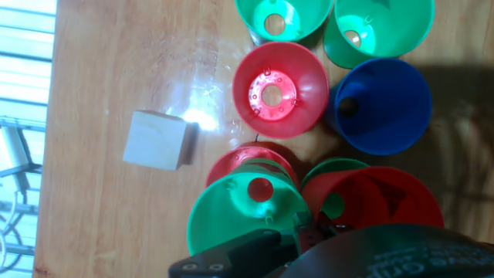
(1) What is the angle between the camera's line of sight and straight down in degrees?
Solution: 4 degrees
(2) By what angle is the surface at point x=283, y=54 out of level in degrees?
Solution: 85 degrees
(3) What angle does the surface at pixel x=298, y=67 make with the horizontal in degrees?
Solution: 84 degrees
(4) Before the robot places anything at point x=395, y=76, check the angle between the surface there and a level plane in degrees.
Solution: 82 degrees
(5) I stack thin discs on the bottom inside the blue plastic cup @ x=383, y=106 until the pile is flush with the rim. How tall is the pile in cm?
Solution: 9.2 centimetres
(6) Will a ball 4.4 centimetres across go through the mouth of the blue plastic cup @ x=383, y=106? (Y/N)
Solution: Y
